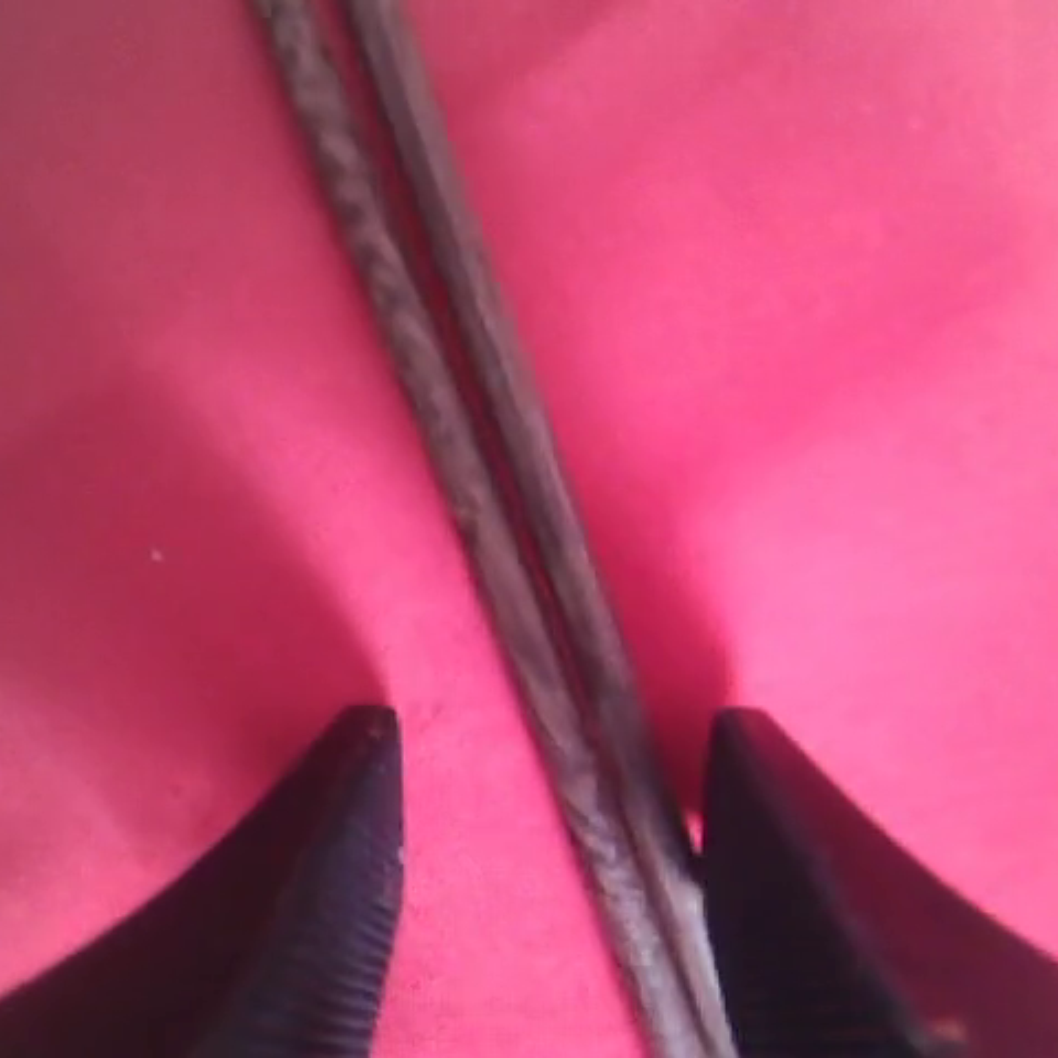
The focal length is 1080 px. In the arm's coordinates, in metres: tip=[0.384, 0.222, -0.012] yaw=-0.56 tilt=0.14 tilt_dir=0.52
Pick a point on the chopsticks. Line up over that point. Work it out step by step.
Chopsticks: at (444, 373)
Where the gripper would land: (543, 776)
Error right in the picture ≈ -0.011 m
Error up in the picture ≈ 0.044 m
Picture right, in the arm's axes = (cos(yaw), sin(yaw)) = (cos(-0.56), sin(-0.56)) = (0.847, -0.531)
Picture up, in the arm's axes = (-sin(yaw), cos(yaw)) = (0.531, 0.847)
Move = error right · picture right + error up · picture up = -0.011 · (0.847, -0.531) + 0.044 · (0.531, 0.847) = (0.014, 0.043) m
New position = tip + move = (0.384, 0.222) + (0.014, 0.043) = (0.398, 0.265) m
Length of the move = √(0.014² + 0.043²) = 0.045 m
Lined up already (within 0.02 m)? 0.045 ≥ 0.02, so no
